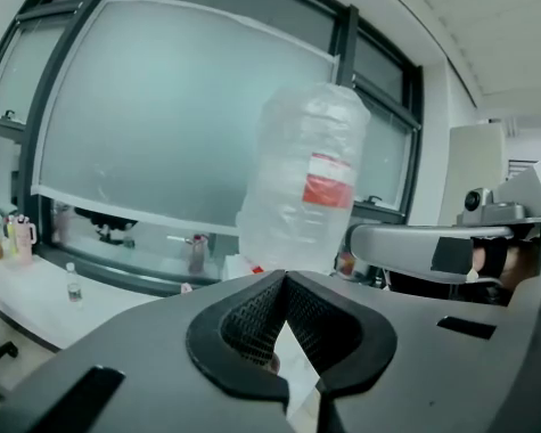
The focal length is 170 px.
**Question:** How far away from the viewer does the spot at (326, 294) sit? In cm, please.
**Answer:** It's 8.2 cm away.

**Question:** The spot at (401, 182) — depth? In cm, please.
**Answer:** I'd say 122.3 cm.

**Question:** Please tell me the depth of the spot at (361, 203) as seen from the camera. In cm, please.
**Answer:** That's 107.2 cm.

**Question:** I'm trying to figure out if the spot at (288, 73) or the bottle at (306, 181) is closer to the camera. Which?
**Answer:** I'd say the bottle at (306, 181).

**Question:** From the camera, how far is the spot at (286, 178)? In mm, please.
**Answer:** That's 310 mm.

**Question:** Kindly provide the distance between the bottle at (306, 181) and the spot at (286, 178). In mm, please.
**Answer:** Around 38 mm, point to point.

